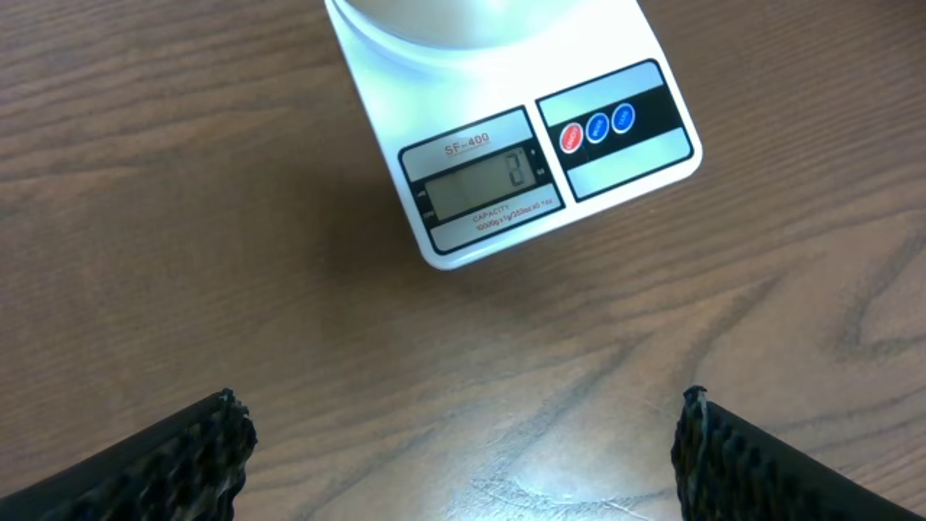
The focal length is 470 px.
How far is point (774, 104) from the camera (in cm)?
25.7
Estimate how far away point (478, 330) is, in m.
0.233
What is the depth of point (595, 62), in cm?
23.7
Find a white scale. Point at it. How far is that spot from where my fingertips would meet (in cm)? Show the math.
Where the fingertips would meet: pixel (462, 427), depth ≈ 9.5 cm
White scale: pixel (536, 129), depth ≈ 23.1 cm
Forward = object depth - fingertip depth = 23.1 - 9.5 = 13.6 cm
Right of the fingertips ≈ 3.5 cm
Down from the fingertips ≈ -9.9 cm
Straight-line distance = √(forward² + right² + down²) = √(13.6² + 3.5² + (-9.9)²) = 17.2 cm
